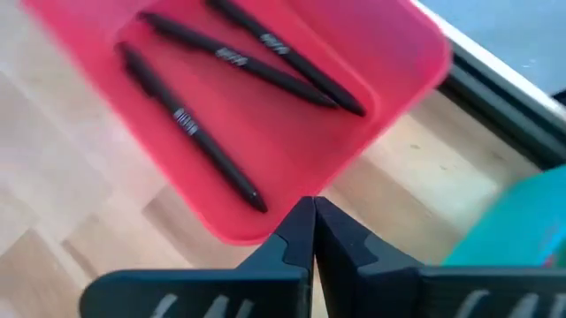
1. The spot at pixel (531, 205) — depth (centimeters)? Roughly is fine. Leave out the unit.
14
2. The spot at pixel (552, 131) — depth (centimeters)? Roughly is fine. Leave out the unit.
17
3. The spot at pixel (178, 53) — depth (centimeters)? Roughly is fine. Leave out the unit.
19
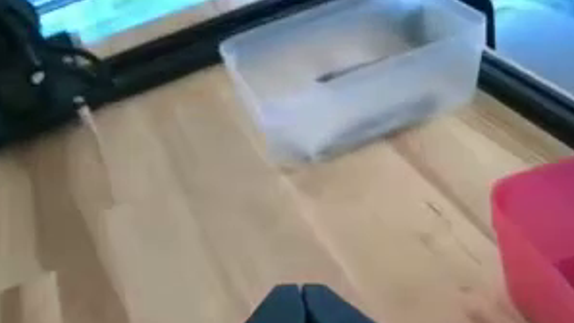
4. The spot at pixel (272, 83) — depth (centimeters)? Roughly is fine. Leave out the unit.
57
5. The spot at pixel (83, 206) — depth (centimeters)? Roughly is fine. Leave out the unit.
50
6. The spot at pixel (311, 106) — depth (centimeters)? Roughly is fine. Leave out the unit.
46
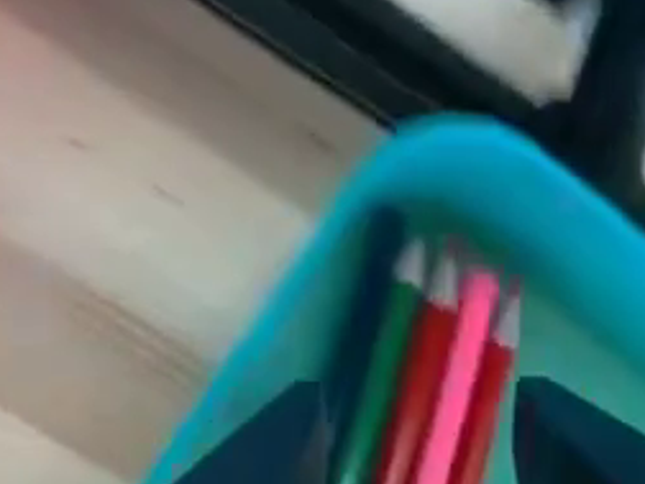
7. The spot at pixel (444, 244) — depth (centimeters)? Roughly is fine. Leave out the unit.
18
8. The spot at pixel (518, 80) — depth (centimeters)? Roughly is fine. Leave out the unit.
18
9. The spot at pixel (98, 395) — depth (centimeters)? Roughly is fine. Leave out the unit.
18
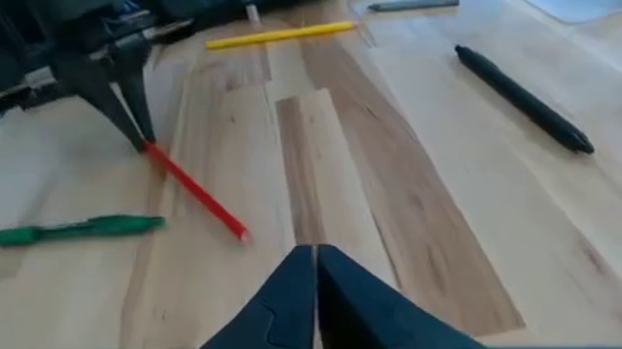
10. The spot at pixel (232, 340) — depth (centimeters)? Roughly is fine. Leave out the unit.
6
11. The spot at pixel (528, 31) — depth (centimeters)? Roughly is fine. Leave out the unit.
35
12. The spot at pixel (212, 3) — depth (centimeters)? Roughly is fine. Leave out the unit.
52
